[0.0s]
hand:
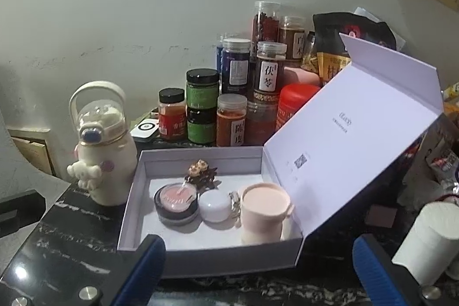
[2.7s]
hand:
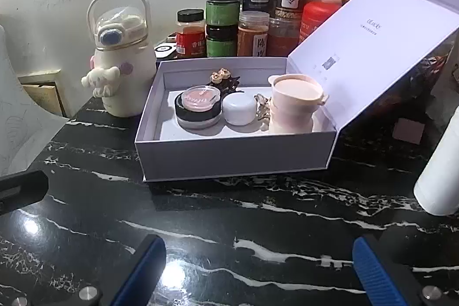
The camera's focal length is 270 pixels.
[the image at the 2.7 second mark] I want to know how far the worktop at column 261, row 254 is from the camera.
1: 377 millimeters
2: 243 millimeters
2
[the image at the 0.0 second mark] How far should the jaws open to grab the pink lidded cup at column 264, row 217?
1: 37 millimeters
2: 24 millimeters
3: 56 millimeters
3
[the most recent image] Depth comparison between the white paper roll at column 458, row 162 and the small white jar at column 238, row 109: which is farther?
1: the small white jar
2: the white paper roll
1
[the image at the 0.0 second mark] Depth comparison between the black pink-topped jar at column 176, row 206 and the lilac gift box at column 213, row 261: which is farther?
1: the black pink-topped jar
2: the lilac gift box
1
